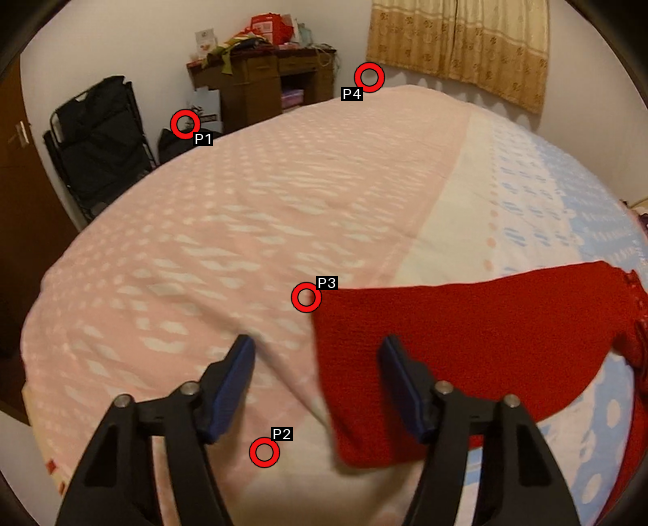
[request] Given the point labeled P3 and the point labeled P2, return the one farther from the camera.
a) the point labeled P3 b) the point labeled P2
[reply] a)
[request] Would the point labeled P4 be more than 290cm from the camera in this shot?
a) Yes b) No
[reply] b)
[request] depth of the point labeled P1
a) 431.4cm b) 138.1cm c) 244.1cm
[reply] b)
